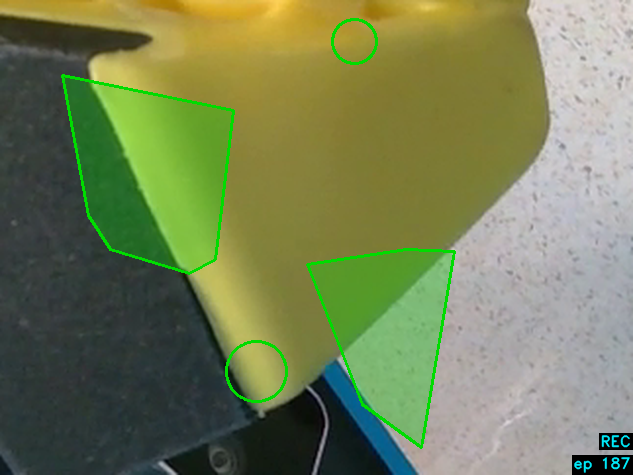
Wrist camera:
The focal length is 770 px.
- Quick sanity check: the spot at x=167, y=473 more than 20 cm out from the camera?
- nope
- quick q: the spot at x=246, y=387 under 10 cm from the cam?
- yep
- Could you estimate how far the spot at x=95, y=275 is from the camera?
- 6 cm
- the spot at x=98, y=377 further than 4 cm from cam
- yep
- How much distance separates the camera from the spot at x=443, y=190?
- 7 cm
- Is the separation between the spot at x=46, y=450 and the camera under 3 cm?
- nope
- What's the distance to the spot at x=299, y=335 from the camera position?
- 6 cm
